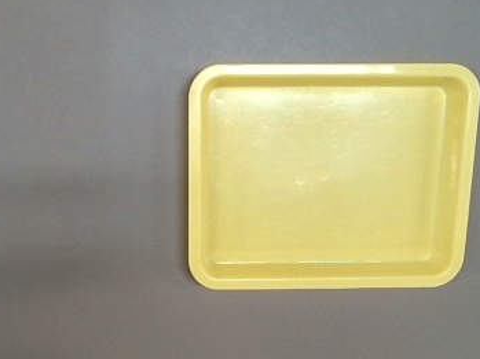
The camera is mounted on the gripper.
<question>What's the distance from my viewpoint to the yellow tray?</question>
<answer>62.0 cm</answer>
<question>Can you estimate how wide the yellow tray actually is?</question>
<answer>33.9 cm</answer>
